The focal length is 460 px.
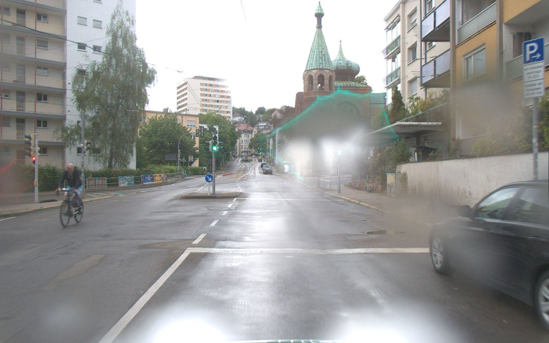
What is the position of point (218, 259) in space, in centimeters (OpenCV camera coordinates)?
(-99, 142, 752)

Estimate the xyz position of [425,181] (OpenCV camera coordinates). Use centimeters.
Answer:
(652, 53, 2055)

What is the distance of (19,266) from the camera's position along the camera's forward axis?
277 inches

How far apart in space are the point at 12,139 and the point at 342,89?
48.0 m

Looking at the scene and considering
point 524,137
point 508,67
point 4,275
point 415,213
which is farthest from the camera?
point 508,67

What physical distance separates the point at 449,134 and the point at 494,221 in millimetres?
20279

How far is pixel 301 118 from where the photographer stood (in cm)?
7516

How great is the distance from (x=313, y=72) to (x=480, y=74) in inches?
1828

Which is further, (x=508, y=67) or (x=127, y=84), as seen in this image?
(x=127, y=84)

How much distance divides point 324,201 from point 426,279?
15639 mm

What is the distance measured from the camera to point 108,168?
44.3 m

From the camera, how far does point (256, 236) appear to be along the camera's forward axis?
10.4m

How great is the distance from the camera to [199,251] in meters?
8.29

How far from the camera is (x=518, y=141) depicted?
1356 cm

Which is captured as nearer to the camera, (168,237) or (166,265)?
(166,265)

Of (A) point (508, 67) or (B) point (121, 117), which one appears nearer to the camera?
(A) point (508, 67)

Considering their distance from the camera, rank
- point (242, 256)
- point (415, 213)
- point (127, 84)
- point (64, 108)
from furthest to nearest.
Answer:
point (64, 108)
point (127, 84)
point (415, 213)
point (242, 256)

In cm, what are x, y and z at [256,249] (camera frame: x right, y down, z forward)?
(-41, 143, 861)

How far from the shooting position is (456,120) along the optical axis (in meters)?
23.9

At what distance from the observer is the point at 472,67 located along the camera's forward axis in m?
23.0

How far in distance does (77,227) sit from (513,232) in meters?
10.3

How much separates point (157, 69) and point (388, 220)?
40.6 meters

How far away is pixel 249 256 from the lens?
7.91m
